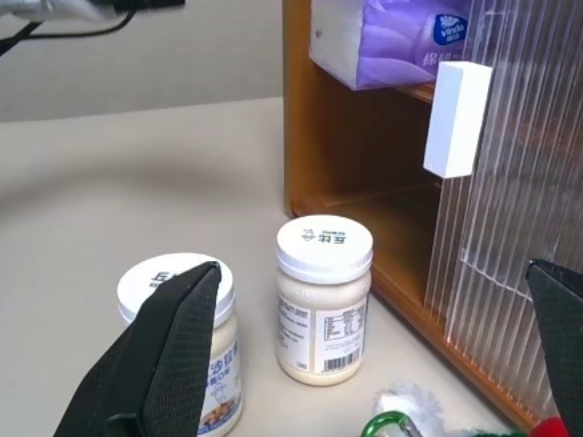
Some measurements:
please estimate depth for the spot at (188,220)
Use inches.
19.1
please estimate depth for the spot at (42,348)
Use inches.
13.6
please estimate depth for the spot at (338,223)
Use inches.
12.2
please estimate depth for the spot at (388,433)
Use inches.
7.8
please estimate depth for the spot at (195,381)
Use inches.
3.6
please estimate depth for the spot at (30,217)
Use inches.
19.2
